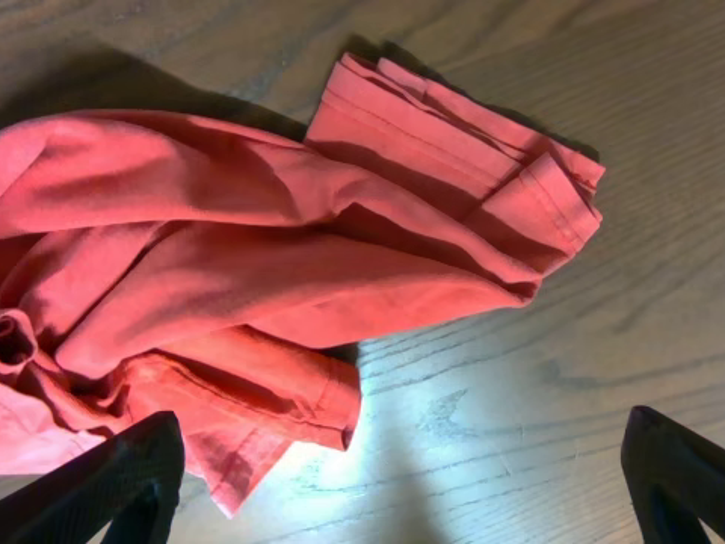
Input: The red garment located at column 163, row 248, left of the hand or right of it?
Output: left
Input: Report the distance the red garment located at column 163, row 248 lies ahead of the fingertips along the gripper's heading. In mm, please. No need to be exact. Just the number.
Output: 125
